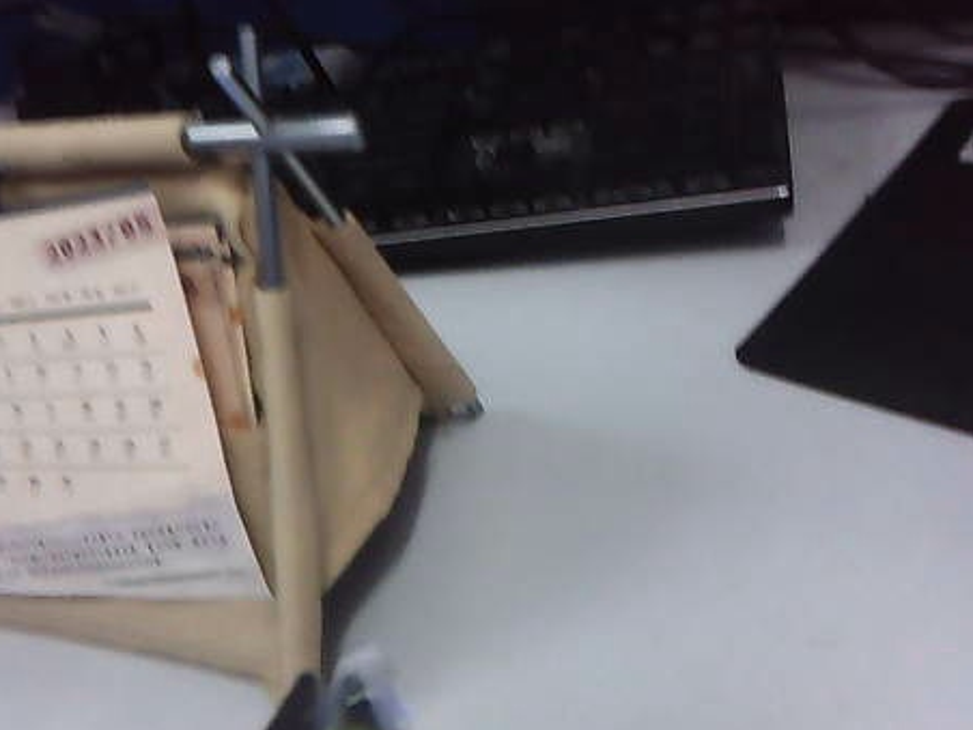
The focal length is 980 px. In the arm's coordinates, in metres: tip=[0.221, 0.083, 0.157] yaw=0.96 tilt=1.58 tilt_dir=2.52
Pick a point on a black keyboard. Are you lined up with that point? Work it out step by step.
Black keyboard: at (601, 136)
Where the gripper would land if it went straight down: below the image
Offset right in the image ≈ 0.061 m
Offset up in the image ≈ 0.332 m
Image right, in the arm's axes = (cos(yaw), sin(yaw)) = (cos(0.96), sin(0.96)) = (0.574, 0.819)
Image up, in the arm's axes = (-sin(yaw), cos(yaw)) = (-0.819, 0.574)
Move = offset right × image right + offset up × image up = 0.061 × (0.574, 0.819) + 0.332 × (-0.819, 0.574) = (-0.237, 0.241) m
Target = tip + move = (0.221, 0.083) + (-0.237, 0.241) = (-0.016, 0.324) m
Length of the move = √((-0.237)² + 0.241²) = 0.338 m
Lined up (within 0.02 m)? 0.338 ≥ 0.02, so no
